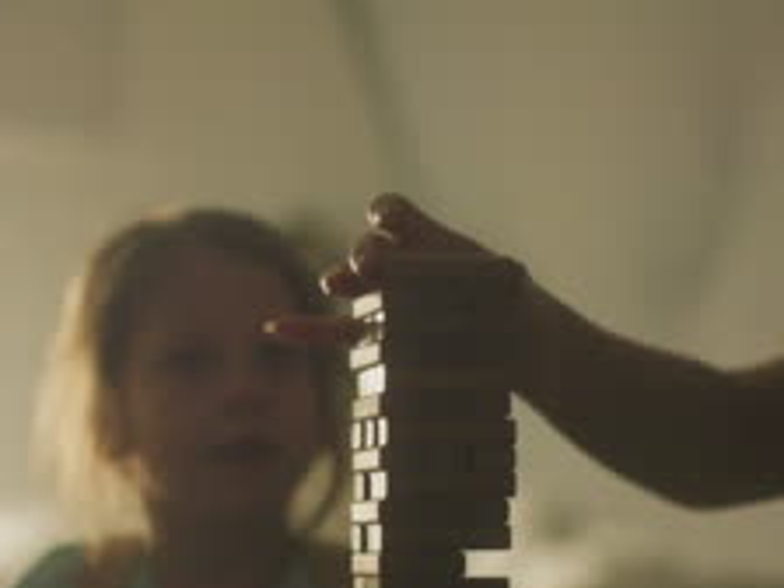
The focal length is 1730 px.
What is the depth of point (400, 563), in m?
0.85
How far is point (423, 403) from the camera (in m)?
0.86
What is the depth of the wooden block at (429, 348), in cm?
86.9
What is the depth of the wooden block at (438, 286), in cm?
87.1
